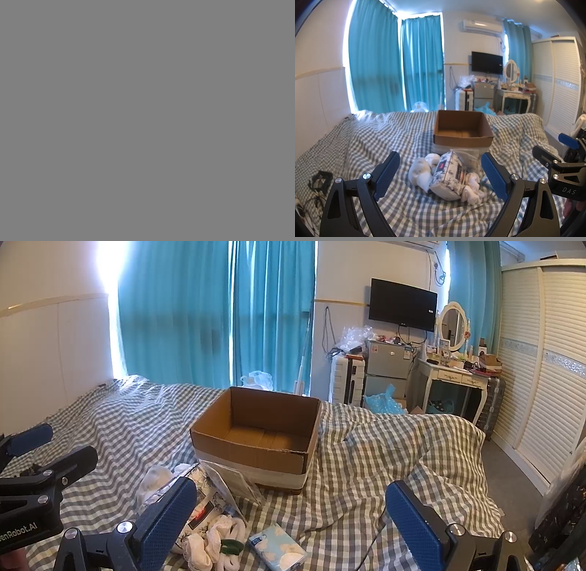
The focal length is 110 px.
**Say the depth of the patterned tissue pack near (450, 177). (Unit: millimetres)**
239 mm.

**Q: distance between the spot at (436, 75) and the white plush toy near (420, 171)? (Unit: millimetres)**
2266 mm.

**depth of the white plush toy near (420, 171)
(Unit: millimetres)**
298 mm.

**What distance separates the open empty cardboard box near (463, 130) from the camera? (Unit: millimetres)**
560 mm.

